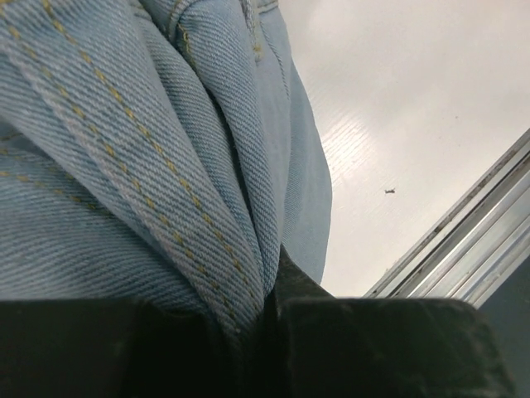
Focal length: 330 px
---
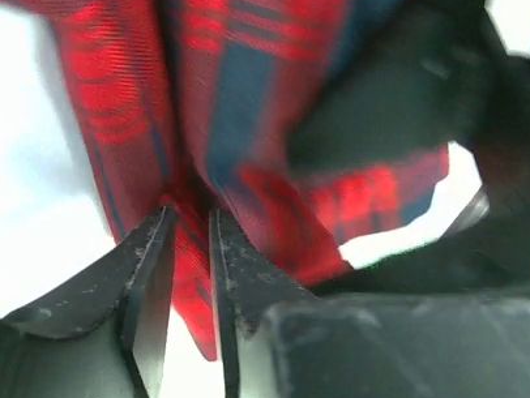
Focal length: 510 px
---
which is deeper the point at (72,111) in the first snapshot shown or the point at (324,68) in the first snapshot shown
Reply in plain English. The point at (324,68) in the first snapshot shown.
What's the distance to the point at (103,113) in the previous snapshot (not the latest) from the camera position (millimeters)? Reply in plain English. It's about 68 mm away.
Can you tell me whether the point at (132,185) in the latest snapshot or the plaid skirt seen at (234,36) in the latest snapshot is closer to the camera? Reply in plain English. The plaid skirt seen at (234,36) in the latest snapshot, it seems.
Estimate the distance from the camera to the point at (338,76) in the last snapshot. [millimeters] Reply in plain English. I'd say 153 mm.
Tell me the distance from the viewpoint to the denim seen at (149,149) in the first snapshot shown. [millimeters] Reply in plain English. Maybe 71 mm.
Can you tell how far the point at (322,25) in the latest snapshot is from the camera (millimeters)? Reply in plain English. I'd estimate 138 mm.
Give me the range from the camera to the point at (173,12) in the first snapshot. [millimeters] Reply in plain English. Close to 99 mm.
